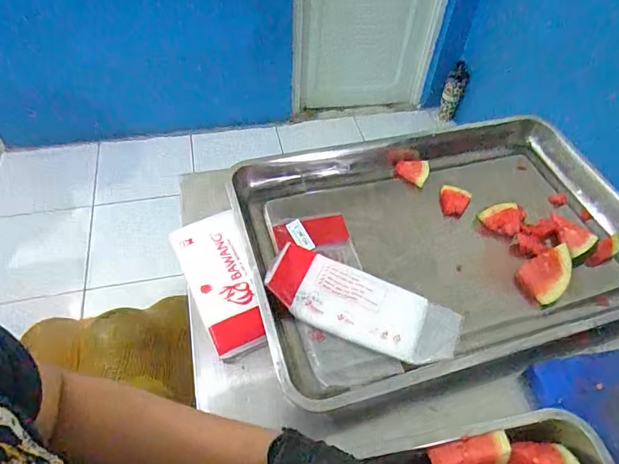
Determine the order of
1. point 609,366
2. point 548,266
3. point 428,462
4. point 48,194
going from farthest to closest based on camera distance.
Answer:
point 48,194 → point 548,266 → point 609,366 → point 428,462

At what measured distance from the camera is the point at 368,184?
0.735 m

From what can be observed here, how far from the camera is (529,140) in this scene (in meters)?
0.781

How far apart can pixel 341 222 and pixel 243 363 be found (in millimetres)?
252

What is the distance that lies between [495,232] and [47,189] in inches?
61.56

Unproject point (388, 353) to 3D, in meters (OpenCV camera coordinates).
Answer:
(0.097, 0.149, 0.538)

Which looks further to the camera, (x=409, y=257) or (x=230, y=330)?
(x=409, y=257)

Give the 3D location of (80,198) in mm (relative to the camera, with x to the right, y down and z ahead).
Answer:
(-836, -122, 1638)

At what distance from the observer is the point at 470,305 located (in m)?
0.602

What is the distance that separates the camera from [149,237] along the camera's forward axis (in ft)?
5.464

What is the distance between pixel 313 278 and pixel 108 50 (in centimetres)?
41.4

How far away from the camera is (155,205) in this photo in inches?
66.53

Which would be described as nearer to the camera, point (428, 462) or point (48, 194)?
point (428, 462)

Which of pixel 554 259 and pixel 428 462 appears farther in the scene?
pixel 554 259

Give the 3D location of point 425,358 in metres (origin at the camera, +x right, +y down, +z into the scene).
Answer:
(0.139, 0.152, 0.524)

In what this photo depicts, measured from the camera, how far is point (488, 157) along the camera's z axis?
0.784 metres

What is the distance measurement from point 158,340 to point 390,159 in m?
0.733

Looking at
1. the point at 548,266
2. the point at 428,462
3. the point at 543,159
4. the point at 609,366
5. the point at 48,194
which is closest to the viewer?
the point at 428,462

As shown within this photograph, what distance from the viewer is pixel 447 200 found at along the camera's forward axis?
0.719 m

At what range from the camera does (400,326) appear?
22.00 inches

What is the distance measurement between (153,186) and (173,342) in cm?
77.6

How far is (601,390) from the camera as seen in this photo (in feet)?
1.694

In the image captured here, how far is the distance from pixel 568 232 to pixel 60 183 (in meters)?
1.622
